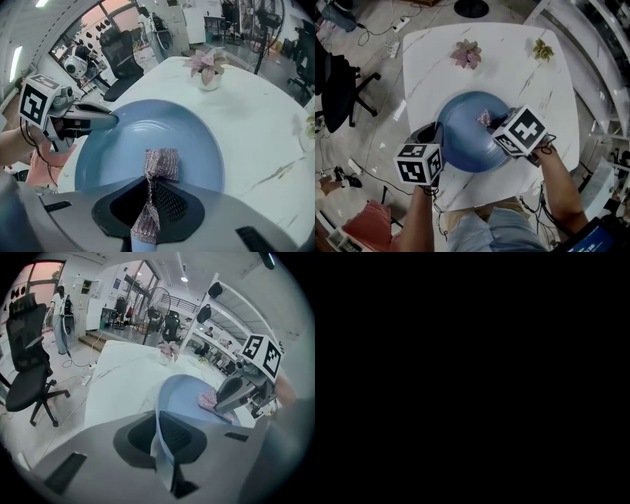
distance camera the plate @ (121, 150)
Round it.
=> Approx. 16 centimeters.
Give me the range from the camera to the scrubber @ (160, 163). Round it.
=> Approx. 11 centimeters.
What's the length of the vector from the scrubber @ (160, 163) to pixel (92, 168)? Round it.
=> Approx. 16 centimeters.
